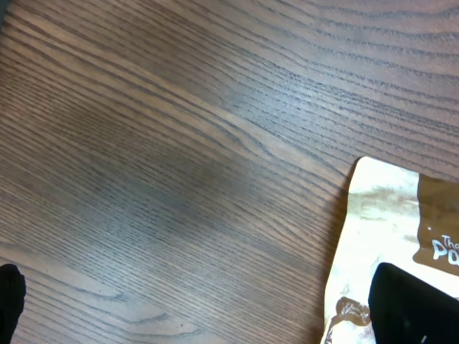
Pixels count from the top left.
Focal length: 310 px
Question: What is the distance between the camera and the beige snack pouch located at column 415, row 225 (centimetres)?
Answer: Approximately 22.1cm.

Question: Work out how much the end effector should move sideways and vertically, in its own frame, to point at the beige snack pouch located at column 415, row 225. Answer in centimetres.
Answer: Right 16.5cm, down 5.9cm.

